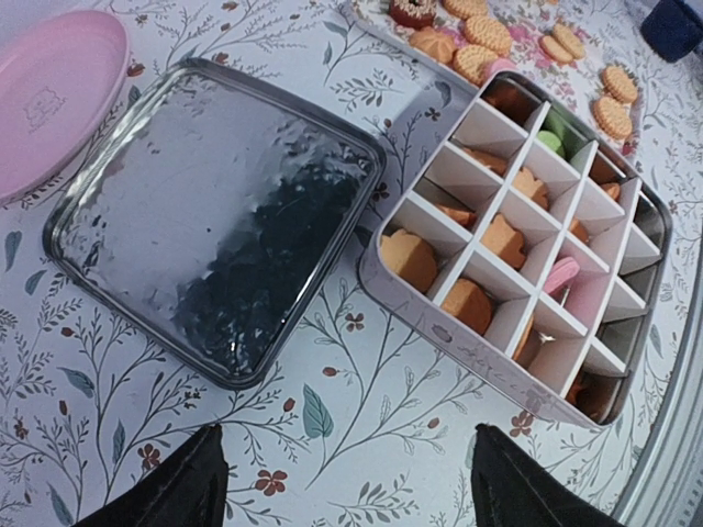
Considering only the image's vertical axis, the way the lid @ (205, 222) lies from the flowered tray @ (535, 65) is down.
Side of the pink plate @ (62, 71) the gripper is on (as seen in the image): right
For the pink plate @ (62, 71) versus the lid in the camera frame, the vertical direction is up.
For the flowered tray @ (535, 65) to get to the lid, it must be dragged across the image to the left.
